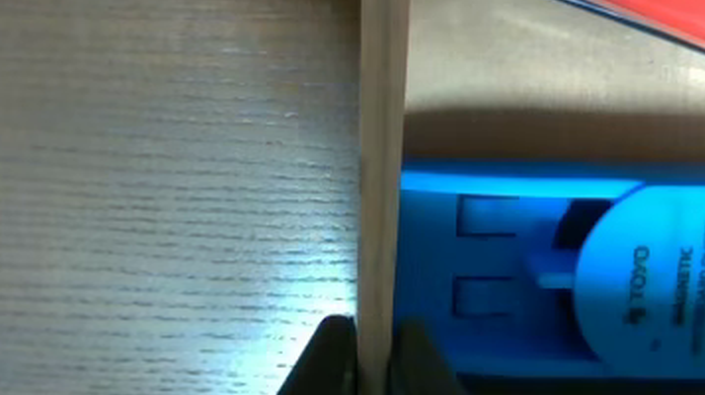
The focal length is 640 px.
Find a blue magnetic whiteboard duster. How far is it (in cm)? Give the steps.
Location: (587, 271)
Edges: (669, 378), (672, 168)
Span in pixels = √((672 − 669)² + (378 − 168)²) = 210 px
True span ≈ 4.9 cm
Distance from the camera = focal length × true span ÷ span in pixels = 640 × 4.9 ÷ 210 = 14.9 cm
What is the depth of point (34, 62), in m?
0.166
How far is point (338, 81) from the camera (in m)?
0.170
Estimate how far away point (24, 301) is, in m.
0.178
